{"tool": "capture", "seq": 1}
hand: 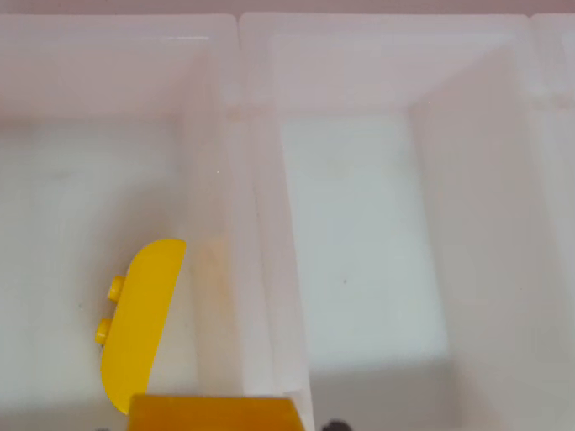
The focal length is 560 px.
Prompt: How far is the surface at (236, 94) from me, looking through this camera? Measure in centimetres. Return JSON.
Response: {"value_cm": 19.3}

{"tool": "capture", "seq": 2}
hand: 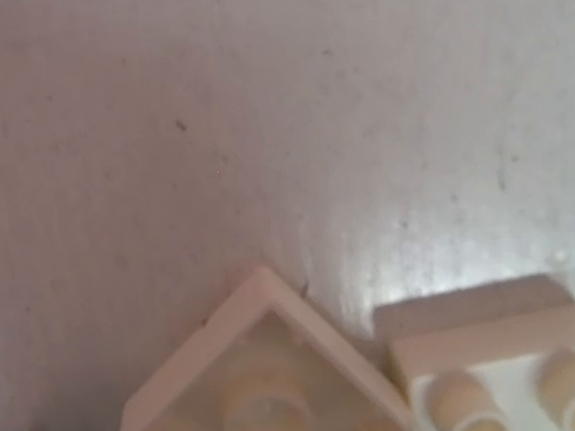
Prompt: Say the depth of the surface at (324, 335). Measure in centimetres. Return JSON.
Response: {"value_cm": 9.0}

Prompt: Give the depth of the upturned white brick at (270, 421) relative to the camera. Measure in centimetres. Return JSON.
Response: {"value_cm": 8.9}

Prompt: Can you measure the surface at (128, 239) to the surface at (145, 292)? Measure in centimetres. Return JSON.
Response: {"value_cm": 0.9}

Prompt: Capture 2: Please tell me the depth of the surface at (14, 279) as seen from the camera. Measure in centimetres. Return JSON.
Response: {"value_cm": 8.6}

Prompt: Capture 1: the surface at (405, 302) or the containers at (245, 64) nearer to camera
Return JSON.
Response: {"value": "containers at (245, 64)"}

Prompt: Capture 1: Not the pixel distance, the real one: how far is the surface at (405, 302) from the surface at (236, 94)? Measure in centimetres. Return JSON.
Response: {"value_cm": 14.0}

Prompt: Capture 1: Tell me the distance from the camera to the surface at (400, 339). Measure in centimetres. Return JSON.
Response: {"value_cm": 28.3}

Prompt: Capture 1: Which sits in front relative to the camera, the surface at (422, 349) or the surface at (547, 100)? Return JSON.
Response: {"value": "surface at (547, 100)"}

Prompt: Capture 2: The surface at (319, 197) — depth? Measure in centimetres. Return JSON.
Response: {"value_cm": 8.9}

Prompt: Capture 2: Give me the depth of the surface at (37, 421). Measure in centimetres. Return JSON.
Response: {"value_cm": 9.5}

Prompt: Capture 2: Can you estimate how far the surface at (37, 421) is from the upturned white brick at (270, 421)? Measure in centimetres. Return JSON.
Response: {"value_cm": 4.0}

